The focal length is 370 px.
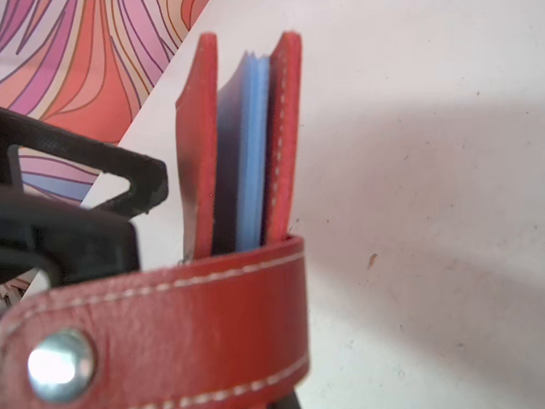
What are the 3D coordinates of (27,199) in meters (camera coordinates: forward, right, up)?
(0.060, -0.042, 0.001)

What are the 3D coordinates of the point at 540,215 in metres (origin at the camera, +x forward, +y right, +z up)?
(0.201, 0.135, -0.004)

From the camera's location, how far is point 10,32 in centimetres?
46.3

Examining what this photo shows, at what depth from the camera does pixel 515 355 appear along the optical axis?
0.184 m

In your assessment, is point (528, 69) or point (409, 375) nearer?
point (409, 375)

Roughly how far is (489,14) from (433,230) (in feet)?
0.539

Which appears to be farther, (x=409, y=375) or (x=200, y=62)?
(x=409, y=375)

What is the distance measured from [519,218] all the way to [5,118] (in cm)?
24.3

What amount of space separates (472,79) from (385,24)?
0.108 metres

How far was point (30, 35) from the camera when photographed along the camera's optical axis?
480 mm

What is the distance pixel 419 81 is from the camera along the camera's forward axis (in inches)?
10.96

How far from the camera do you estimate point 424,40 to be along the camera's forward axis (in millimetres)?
294

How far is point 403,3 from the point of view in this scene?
32.7 centimetres

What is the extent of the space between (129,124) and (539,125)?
565 millimetres

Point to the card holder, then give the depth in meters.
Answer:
(243, 152), 0.072 meters

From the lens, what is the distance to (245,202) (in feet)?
0.239

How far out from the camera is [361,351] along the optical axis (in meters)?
0.221

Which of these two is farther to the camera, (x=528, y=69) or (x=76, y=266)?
(x=528, y=69)
